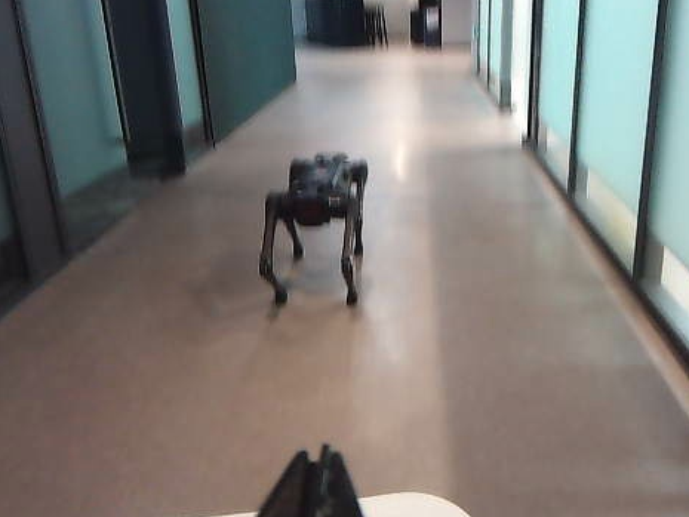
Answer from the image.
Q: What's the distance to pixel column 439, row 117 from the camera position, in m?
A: around 5.323 m
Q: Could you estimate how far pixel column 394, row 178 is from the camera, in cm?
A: around 391.1 cm
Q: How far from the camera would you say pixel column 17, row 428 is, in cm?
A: around 189.6 cm
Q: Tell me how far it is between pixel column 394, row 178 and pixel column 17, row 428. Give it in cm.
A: around 250.4 cm
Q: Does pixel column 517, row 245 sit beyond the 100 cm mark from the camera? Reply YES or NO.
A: YES
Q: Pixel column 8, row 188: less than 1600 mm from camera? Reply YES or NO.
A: NO
